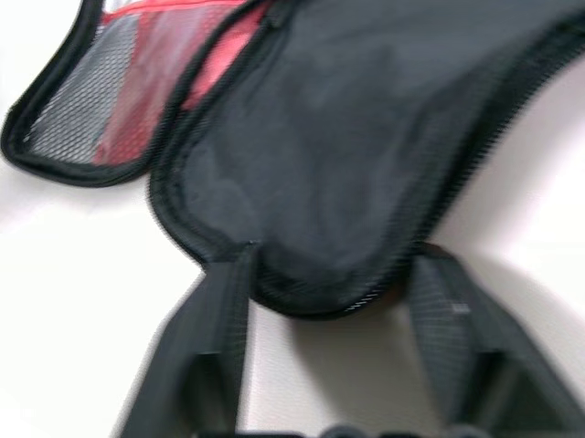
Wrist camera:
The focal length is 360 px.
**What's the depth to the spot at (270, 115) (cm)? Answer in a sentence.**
From where the picture was taken, the spot at (270, 115) is about 12.6 centimetres away.

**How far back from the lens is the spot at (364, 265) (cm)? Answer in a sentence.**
The range from the camera to the spot at (364, 265) is 8.7 centimetres.

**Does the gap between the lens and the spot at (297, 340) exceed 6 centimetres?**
Yes.

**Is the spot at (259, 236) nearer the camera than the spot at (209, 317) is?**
No.

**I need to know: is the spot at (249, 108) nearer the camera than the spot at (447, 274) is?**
No.

